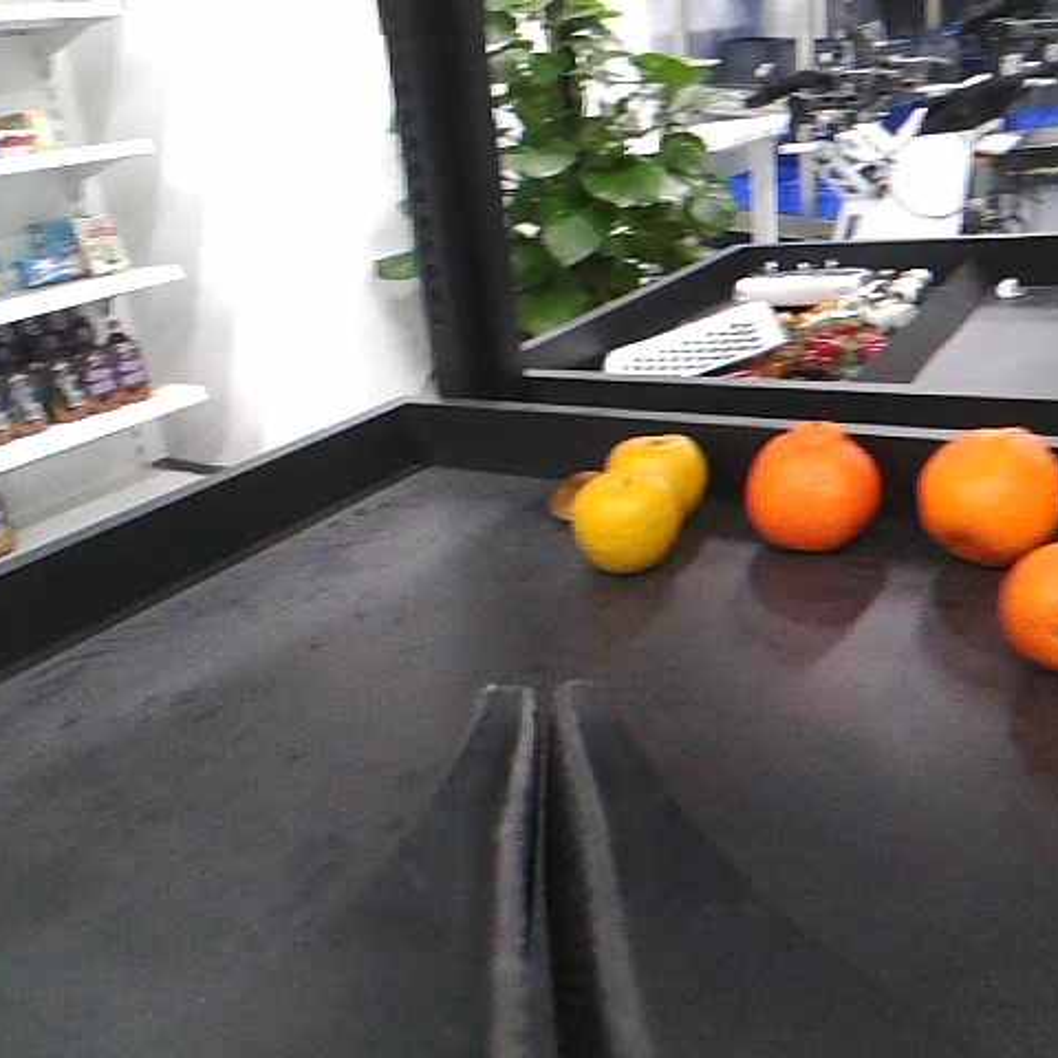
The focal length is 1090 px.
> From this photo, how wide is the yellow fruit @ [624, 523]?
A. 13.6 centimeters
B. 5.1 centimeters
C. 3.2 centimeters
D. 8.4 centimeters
D
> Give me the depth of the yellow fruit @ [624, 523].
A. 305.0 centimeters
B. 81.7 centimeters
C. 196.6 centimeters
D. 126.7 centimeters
B
